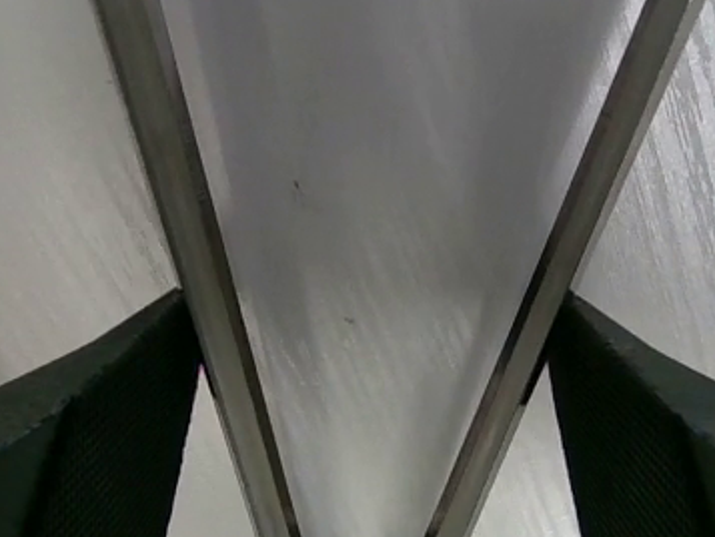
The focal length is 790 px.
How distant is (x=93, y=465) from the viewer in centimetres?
9.5

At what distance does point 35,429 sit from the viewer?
8.3cm

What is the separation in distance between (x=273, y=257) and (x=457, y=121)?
0.142 feet

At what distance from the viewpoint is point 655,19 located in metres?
0.122

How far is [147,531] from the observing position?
0.117 meters

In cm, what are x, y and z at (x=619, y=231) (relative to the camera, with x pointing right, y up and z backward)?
(4.8, 0.7, -14.0)

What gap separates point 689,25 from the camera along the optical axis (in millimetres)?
122

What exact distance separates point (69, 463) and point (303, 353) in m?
0.074

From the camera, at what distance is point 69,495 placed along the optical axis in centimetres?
8.8

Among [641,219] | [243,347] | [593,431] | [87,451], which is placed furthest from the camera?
[243,347]

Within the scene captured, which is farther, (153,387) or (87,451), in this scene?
(153,387)

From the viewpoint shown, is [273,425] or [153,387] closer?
[153,387]

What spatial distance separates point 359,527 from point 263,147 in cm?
9.1

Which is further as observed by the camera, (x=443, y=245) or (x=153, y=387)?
(x=443, y=245)

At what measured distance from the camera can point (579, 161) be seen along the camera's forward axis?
13.5 cm

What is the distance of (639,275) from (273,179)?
0.070 metres

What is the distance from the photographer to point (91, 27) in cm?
13.1

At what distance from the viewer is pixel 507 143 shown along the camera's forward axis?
13.4 centimetres

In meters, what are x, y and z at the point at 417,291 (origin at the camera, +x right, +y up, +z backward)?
(0.012, -0.004, -0.150)

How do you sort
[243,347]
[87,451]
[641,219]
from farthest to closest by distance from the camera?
[243,347] > [641,219] > [87,451]

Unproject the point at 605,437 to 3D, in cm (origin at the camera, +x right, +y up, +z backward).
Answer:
(3.5, -2.3, -10.9)
